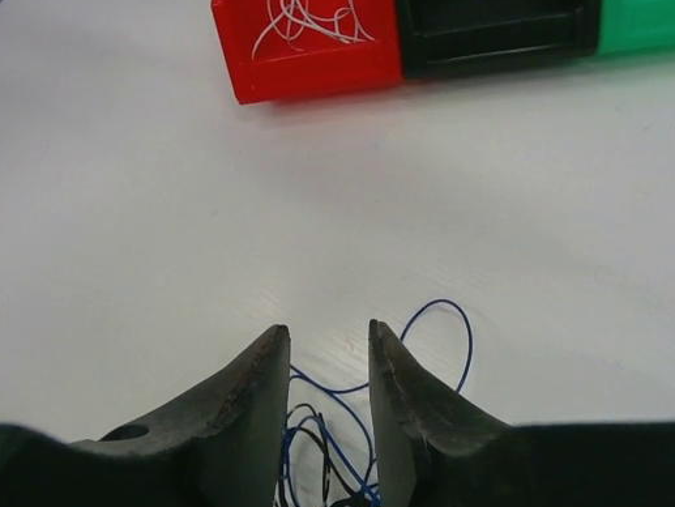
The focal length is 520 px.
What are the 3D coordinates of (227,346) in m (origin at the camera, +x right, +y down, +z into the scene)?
(-0.070, 0.059, 0.327)

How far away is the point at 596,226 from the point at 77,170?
0.389 m

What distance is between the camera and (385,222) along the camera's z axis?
1.099 ft

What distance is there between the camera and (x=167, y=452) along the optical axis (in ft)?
0.189

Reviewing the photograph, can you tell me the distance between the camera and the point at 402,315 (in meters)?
0.307

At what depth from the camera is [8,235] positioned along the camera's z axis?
416 millimetres

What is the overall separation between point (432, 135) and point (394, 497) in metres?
0.307

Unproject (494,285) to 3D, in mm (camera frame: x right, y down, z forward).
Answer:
(92, 19, 301)

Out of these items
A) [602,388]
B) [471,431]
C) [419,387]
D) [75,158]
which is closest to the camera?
[471,431]

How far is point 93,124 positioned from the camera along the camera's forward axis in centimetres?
44.2

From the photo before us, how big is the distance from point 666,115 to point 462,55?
0.131 m

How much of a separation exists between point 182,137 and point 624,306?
0.332m

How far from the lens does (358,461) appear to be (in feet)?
0.914

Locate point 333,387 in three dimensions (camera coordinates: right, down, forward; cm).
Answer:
(-0.2, 7.8, 30.0)

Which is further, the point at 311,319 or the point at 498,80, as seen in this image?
the point at 498,80

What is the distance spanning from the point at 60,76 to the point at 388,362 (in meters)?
0.494

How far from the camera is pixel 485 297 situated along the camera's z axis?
0.299 meters

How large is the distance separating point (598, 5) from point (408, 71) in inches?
4.62

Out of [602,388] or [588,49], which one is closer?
[602,388]

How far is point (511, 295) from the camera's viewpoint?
0.296 meters

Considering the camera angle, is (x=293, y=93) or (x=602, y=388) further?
(x=293, y=93)

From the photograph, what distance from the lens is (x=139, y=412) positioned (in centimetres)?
32.6

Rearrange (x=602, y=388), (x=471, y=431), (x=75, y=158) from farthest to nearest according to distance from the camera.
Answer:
(x=75, y=158), (x=602, y=388), (x=471, y=431)
